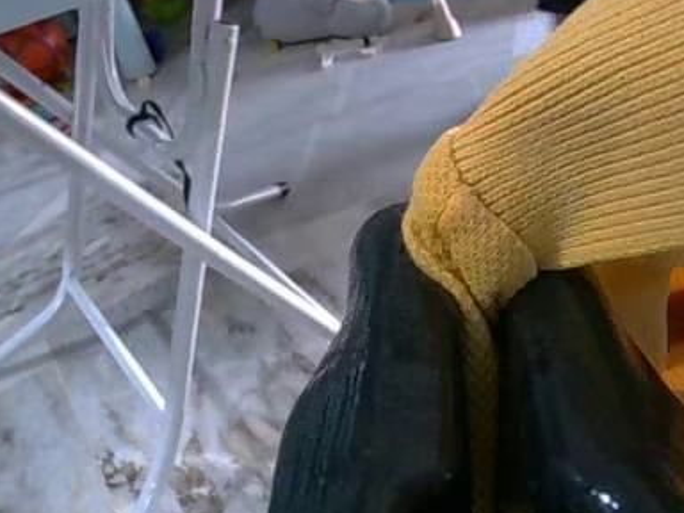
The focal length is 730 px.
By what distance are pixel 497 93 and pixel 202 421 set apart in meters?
1.013

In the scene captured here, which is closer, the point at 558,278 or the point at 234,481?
the point at 558,278

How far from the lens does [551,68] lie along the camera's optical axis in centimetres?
6.6

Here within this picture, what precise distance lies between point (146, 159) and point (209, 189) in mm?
335

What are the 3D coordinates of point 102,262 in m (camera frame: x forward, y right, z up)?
(1.324, -0.417, -0.009)

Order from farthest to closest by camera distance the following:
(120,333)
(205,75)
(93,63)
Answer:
(120,333), (93,63), (205,75)

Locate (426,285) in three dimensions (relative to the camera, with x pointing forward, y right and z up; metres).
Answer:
(0.071, 0.008, -0.003)

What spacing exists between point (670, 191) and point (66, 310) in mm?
1272

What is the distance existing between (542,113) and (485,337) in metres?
0.023

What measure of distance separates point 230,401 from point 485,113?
3.331ft

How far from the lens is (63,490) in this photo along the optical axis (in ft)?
3.237

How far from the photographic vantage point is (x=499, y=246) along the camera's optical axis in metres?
0.070

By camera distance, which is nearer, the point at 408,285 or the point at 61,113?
the point at 408,285

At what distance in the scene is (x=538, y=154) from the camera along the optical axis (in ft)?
0.222

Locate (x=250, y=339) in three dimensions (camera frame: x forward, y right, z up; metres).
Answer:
(1.129, -0.136, -0.125)

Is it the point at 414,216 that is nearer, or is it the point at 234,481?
the point at 414,216

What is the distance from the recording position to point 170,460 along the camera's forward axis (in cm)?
87.4

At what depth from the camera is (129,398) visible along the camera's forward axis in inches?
42.45

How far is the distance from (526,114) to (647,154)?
0.012 m

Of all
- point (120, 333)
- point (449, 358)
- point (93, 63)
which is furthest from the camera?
point (120, 333)

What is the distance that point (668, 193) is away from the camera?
0.064 metres

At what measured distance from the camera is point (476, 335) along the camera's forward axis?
0.234 feet

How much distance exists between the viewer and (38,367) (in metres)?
1.157
